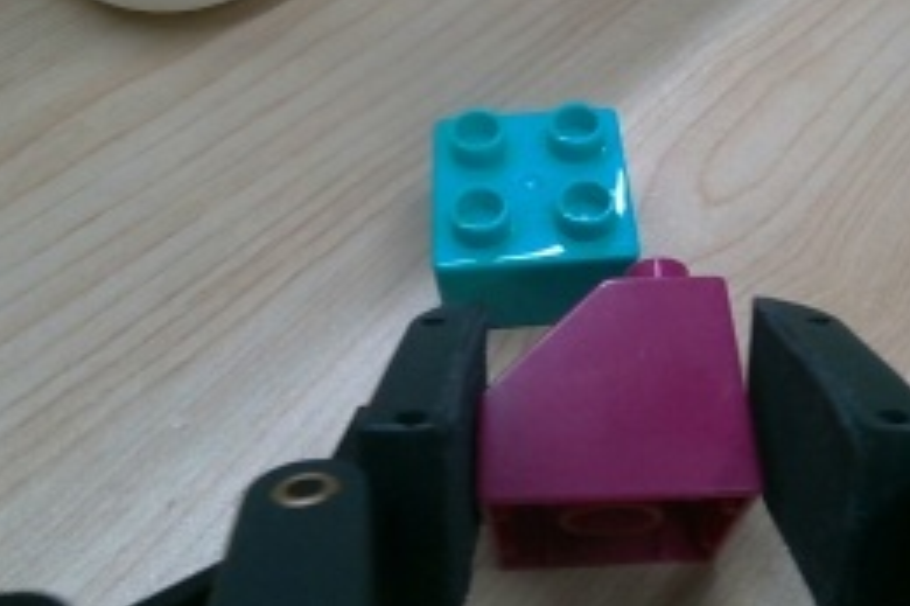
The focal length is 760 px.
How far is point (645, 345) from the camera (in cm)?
8.3
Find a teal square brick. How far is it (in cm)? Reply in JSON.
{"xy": [533, 201], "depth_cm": 11.9}
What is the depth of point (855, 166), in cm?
14.8
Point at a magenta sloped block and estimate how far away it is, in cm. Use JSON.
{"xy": [621, 481], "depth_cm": 7.4}
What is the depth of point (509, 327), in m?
0.124
